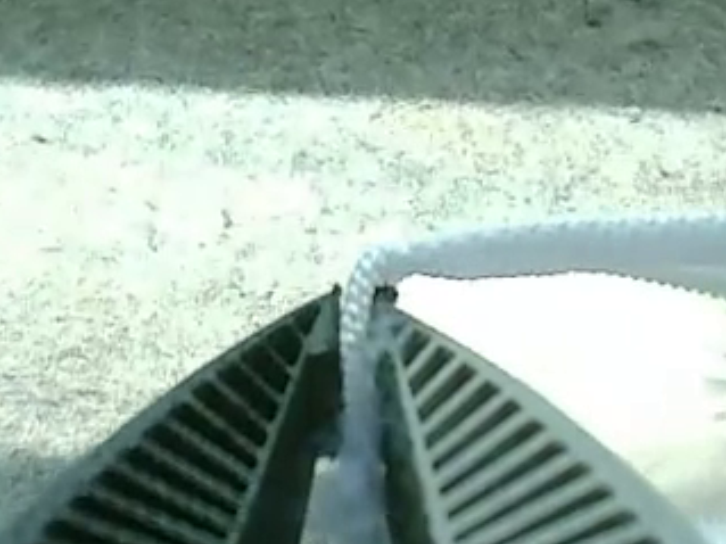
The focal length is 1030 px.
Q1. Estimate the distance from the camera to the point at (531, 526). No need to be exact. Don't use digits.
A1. nine centimetres

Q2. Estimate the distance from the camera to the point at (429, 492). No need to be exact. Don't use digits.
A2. ten centimetres

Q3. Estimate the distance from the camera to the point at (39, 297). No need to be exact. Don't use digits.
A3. thirty centimetres

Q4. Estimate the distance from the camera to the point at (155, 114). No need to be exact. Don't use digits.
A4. thirty-three centimetres

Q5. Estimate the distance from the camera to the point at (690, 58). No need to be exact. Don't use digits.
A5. thirty-five centimetres

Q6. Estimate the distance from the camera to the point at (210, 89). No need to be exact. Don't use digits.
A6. thirty-three centimetres

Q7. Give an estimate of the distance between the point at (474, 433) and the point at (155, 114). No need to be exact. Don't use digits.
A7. twenty-five centimetres

